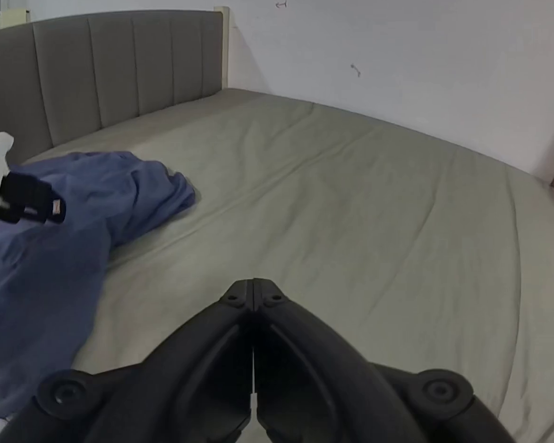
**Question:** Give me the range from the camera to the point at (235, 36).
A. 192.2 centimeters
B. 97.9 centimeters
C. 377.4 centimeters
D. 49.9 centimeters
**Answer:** B

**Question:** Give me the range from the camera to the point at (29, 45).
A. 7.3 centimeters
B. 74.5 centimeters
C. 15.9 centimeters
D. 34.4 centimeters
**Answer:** D

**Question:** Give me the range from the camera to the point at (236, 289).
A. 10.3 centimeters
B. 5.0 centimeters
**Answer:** A

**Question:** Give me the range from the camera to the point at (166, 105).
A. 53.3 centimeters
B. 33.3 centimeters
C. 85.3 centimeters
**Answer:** C

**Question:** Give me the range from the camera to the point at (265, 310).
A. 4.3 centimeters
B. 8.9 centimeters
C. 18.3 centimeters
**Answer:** B

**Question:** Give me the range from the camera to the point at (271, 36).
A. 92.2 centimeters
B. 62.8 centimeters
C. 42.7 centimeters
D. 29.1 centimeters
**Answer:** A

